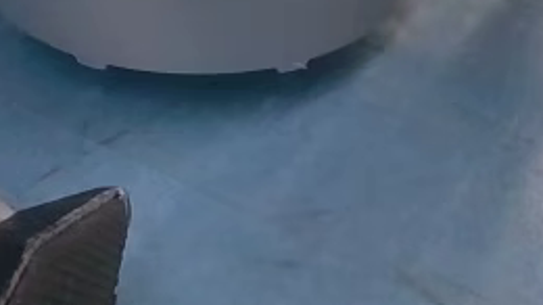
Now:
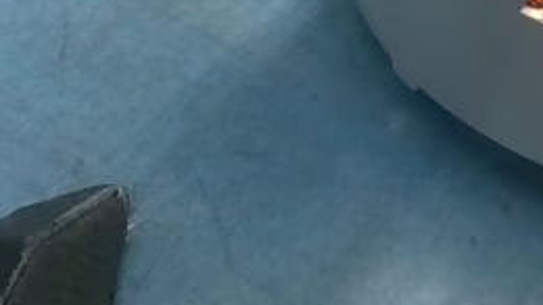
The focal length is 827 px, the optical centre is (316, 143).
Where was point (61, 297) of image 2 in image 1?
on the gripper
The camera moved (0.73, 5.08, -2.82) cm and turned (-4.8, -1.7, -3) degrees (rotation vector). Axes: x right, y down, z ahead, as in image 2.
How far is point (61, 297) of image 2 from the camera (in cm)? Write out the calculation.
In image 1: it moves with the camera, so can't triangulate
Depth ~ 8.1 cm
